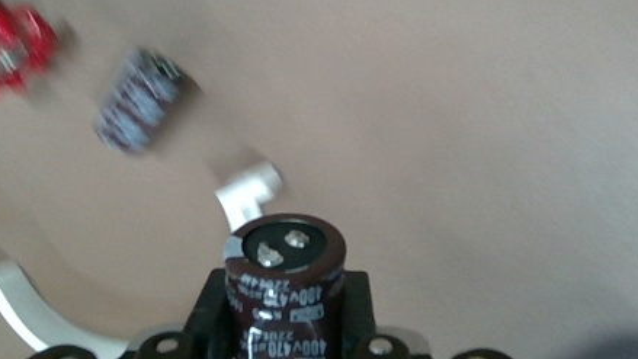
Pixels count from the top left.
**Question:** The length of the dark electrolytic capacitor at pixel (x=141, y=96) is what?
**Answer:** 5.2cm.

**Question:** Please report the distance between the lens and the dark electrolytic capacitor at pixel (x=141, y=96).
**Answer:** 27.4cm.

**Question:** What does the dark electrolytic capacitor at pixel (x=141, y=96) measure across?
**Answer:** 2.9cm.

